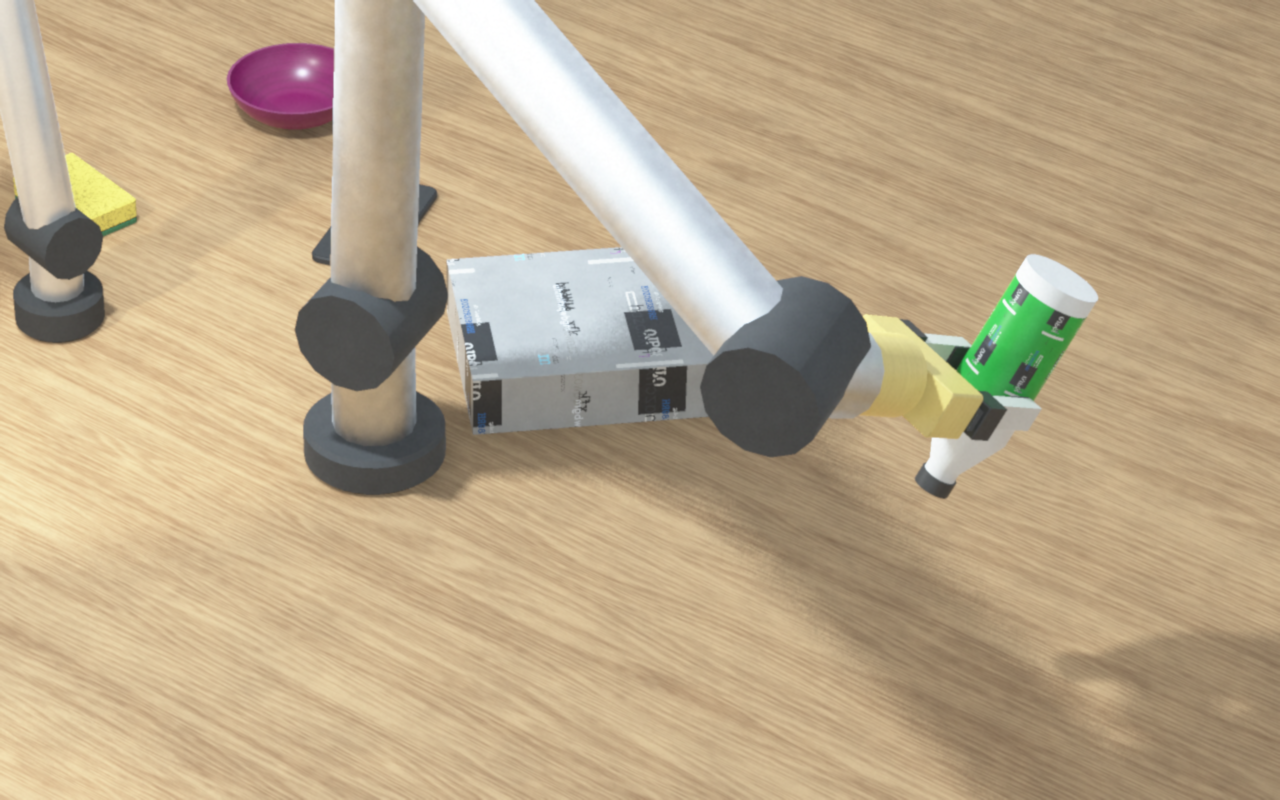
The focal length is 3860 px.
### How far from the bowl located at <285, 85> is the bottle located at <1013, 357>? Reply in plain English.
Taking depth into account, the bottle located at <1013, 357> and the bowl located at <285, 85> are 107 centimetres apart.

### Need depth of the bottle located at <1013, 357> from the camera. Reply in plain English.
Looking through the camera, the bottle located at <1013, 357> is about 292 centimetres away.

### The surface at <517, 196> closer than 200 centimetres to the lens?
no

